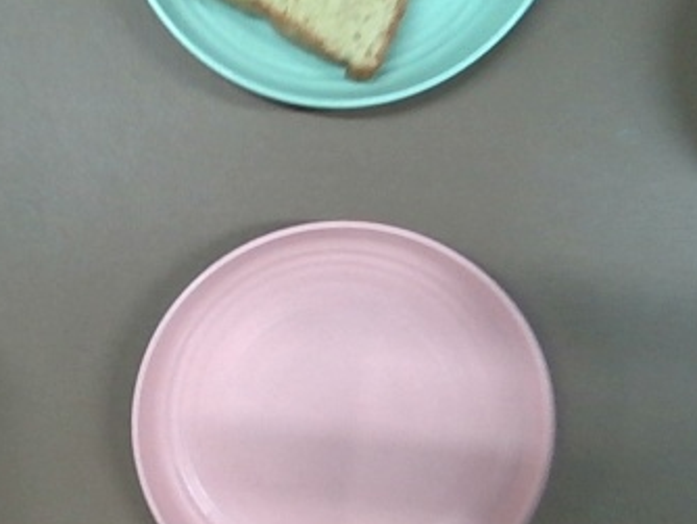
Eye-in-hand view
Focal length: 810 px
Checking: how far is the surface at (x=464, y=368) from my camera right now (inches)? It's about 16 in away.
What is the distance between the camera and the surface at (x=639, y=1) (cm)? About 40 cm from the camera.
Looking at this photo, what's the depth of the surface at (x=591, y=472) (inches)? Close to 16 in.
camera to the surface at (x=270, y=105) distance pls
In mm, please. It's about 390 mm away.
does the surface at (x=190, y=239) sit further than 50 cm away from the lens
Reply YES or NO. NO
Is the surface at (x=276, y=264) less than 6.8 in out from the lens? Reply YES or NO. NO
